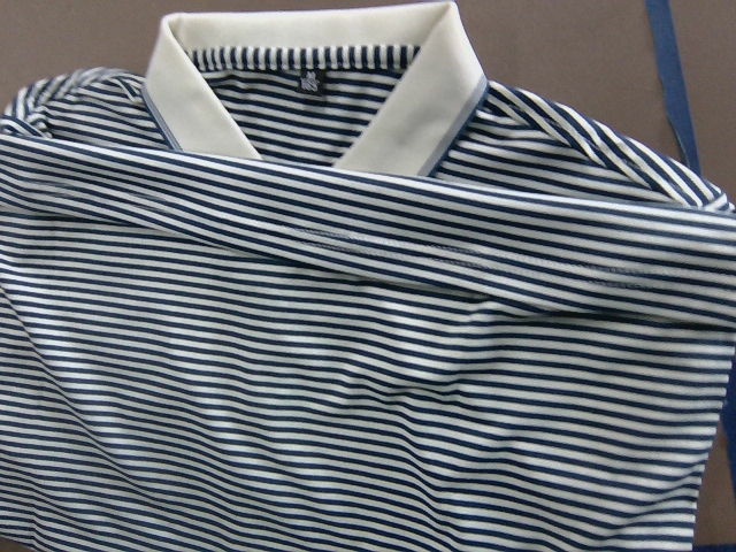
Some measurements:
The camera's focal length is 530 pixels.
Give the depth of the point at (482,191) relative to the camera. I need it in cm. 25.9
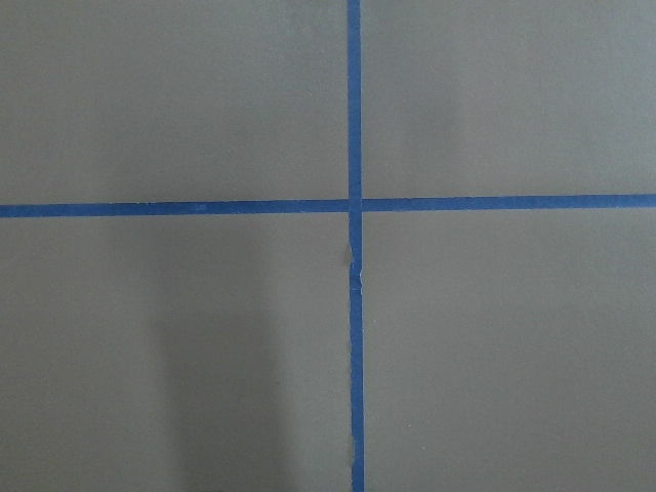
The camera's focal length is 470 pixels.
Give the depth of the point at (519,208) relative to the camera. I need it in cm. 37.2
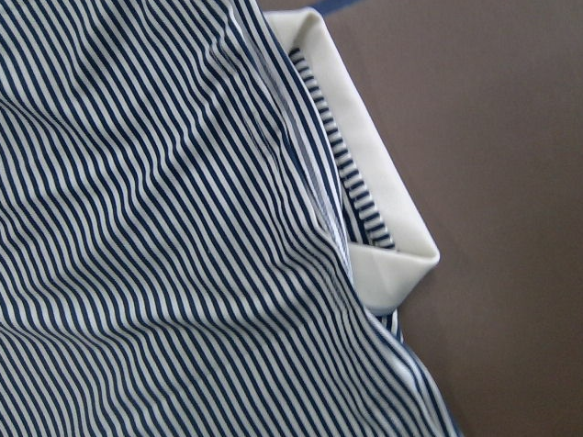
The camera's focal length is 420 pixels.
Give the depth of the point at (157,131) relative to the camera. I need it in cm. 24.9
